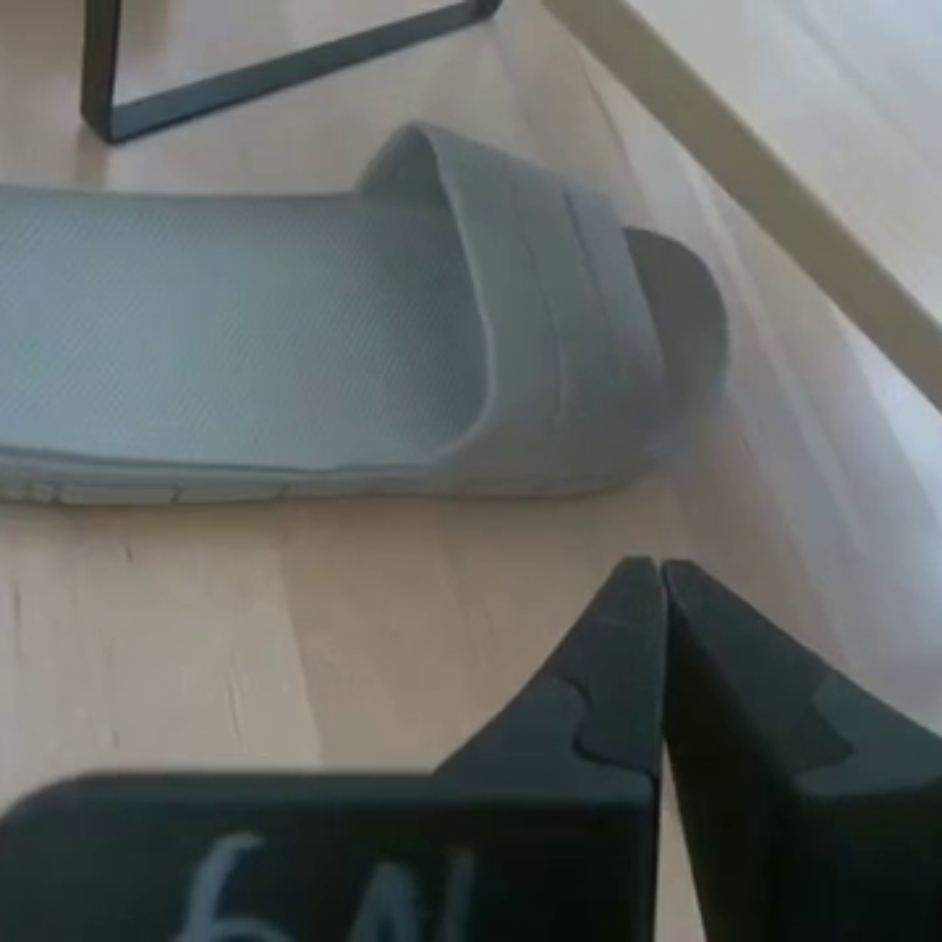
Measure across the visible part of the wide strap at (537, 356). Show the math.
True size ≈ 10.2 cm
Opposite edges: (470, 143), (576, 477)
Size in the image = √((576 − 470)² + (477 − 143)²) = 350 px
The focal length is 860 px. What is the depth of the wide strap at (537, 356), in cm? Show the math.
Distance from the camera = focal length × true size / size in the image = 860 × 10.2 / 350 = 25.1 cm
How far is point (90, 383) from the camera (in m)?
0.20
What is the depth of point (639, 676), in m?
0.07
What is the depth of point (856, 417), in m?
0.38
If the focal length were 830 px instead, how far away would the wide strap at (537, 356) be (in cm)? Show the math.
Distance from the camera = focal length × true size / size in the image = 830 × 10.2 / 350 = 24.2 cm
